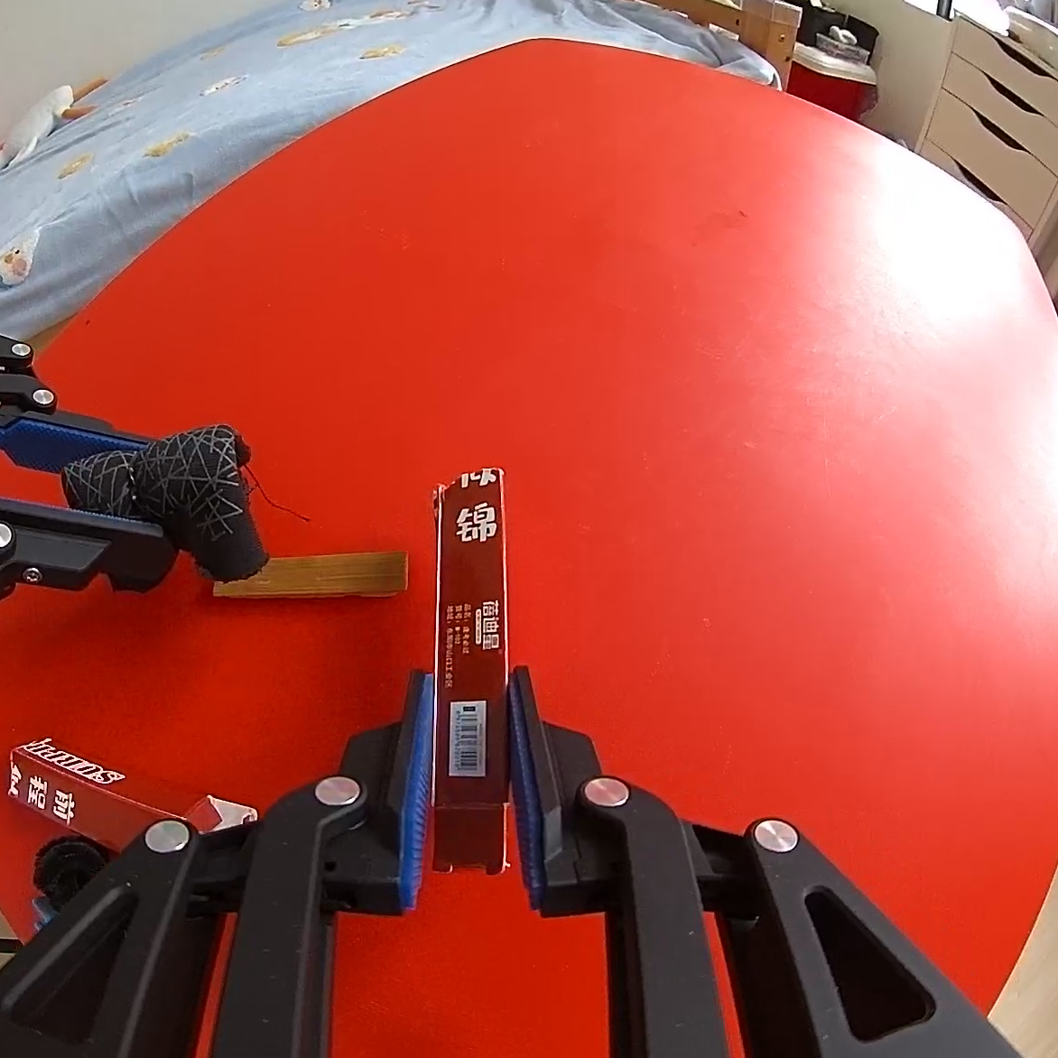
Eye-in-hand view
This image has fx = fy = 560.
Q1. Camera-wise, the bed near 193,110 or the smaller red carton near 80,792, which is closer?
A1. The smaller red carton

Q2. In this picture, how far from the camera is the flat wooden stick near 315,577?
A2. 0.154 metres

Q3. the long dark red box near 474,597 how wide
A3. 0.016 metres

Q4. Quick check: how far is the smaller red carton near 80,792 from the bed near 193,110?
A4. 0.902 metres

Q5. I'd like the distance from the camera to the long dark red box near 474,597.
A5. 0.125 metres

